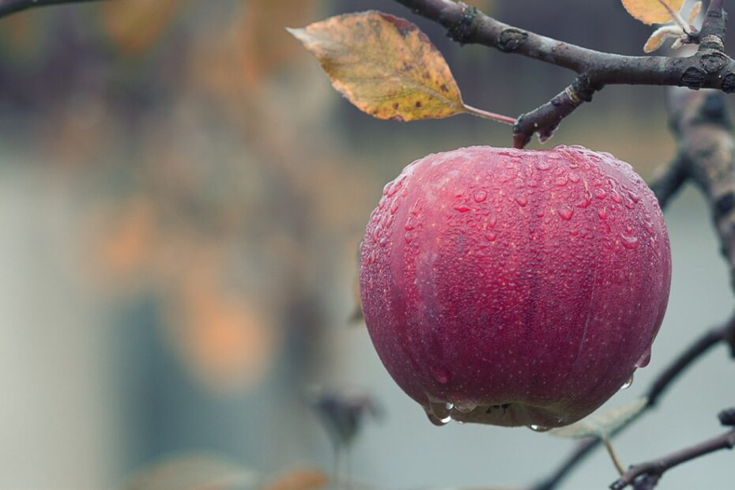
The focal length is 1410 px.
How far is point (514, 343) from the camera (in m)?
0.34
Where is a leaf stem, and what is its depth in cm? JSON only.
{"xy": [489, 114], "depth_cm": 35.4}
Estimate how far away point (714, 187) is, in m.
0.47
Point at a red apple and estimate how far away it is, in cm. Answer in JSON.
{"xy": [514, 281], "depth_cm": 34.3}
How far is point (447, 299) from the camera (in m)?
0.35
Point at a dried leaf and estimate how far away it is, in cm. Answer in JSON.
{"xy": [383, 66], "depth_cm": 36.5}
